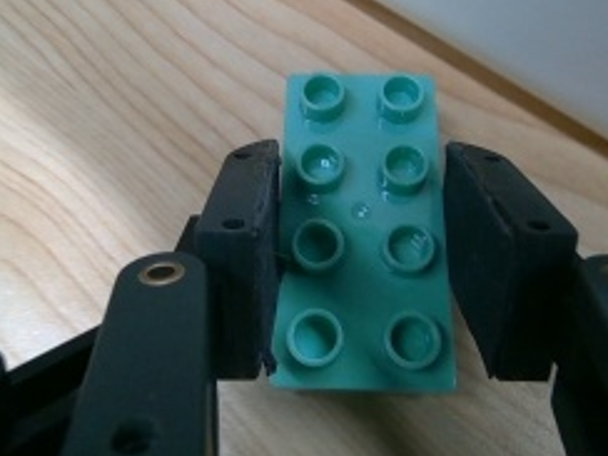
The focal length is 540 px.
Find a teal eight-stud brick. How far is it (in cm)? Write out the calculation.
Pixel: (365, 232)
Endpoints: (362, 76), (362, 389)
Apparent span = 389 - 76 = 313 px
Real span: about 6.1 cm
Depth = focal length * real span / apparent span = 540 * 6.1 / 313 = 10.5 cm
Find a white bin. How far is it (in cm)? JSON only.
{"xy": [601, 21], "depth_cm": 9.4}
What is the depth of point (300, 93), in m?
0.11
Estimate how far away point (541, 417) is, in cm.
10.0
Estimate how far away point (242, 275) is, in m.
0.07
